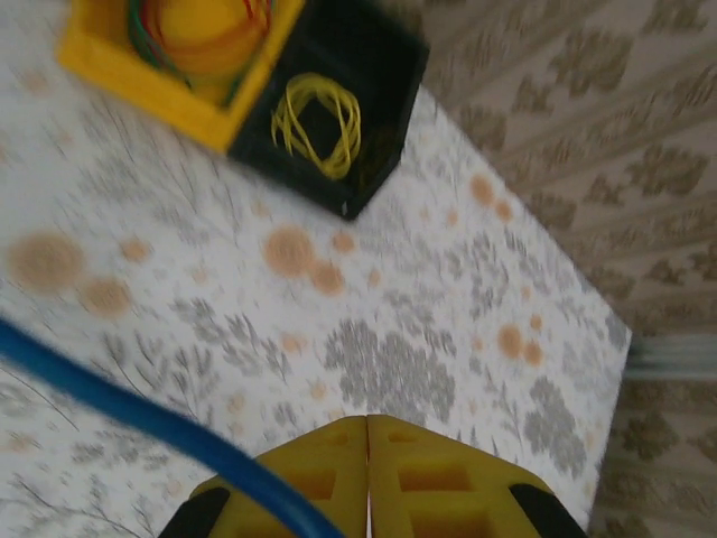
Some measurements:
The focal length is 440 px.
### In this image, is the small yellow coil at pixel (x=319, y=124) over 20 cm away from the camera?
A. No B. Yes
B.

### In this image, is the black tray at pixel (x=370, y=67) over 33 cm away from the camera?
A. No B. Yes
B.

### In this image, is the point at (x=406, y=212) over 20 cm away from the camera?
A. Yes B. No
A.

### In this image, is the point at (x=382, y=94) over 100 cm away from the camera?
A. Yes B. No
B.

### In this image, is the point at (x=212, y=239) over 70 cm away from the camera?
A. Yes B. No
B.

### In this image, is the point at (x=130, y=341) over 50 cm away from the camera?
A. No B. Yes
A.

